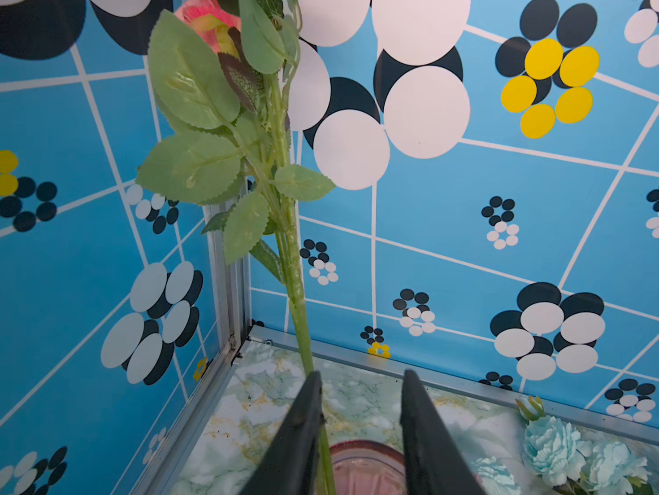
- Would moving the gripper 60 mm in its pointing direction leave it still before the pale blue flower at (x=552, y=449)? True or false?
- True.
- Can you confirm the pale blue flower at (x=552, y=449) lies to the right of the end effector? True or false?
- True.
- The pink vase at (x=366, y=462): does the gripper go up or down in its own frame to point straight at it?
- Down.
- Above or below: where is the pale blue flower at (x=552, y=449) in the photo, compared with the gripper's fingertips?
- Below.
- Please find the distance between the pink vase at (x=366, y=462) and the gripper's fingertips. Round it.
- About 12 cm.
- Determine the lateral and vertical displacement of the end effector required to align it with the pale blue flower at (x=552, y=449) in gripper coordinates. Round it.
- Right 23 cm / down 30 cm.
